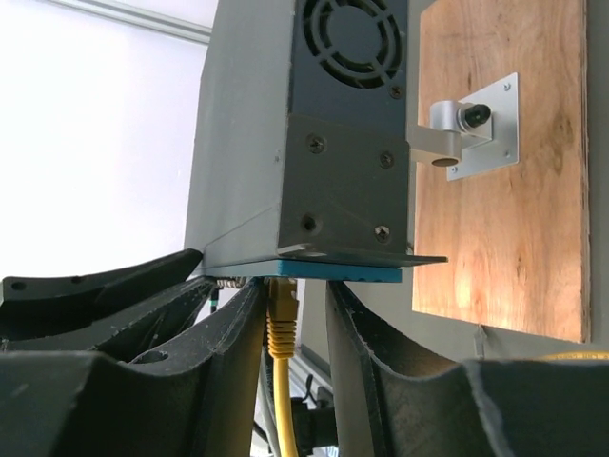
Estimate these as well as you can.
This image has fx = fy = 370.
1. In terms of distance to the camera, which is greater: point (322, 21) or point (579, 355)?
point (579, 355)
2. In terms of distance to the camera, which is greater: point (471, 169) or point (422, 71)?
point (422, 71)
3. In terms of distance to the camera, which is greater: point (573, 307) or point (201, 255)?
point (573, 307)
4. What is the depth value of point (156, 291)?
~0.269 m
